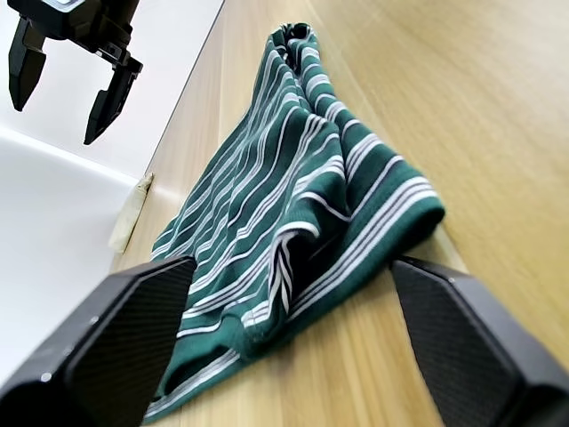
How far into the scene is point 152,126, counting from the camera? About 82.9 centimetres.
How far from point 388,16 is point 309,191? The distance is about 12.8 centimetres.
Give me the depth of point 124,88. I'd say 28.8 centimetres.
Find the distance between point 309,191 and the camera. Depth: 11.7 centimetres.
